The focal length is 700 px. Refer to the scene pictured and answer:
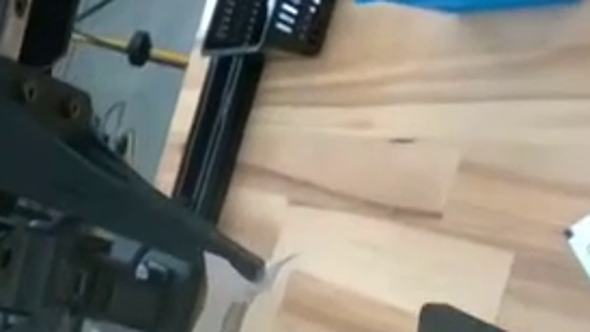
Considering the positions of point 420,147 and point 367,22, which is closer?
point 420,147

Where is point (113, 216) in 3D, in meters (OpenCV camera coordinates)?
(-0.042, 0.012, 0.157)

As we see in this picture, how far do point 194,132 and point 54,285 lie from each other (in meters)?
0.443

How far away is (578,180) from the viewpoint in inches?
12.33

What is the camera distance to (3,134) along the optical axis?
15.3 centimetres

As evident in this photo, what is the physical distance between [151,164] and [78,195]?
10.381 ft

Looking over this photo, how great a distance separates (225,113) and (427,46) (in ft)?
0.721

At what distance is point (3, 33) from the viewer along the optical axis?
6.77 inches

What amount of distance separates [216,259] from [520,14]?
268mm

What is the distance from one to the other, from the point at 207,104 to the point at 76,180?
0.474 m

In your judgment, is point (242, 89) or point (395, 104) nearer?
point (395, 104)

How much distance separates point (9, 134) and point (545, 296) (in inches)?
9.31

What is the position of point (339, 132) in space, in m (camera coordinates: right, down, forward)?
(0.027, -0.022, 0.477)

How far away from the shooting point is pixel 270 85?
1.903 feet

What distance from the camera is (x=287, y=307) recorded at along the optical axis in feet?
1.519

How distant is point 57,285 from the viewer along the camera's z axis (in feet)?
0.626

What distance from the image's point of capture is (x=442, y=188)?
0.379 m

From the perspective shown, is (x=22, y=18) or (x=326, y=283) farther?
(x=326, y=283)

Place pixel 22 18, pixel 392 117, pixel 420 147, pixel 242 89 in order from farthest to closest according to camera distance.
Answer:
pixel 242 89 > pixel 392 117 > pixel 420 147 > pixel 22 18

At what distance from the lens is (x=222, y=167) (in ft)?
1.935

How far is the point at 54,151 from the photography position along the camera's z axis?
0.515 ft

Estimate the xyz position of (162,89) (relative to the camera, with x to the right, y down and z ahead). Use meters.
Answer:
(-0.662, -0.376, 3.416)

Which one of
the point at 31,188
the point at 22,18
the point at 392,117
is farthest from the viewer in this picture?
the point at 392,117
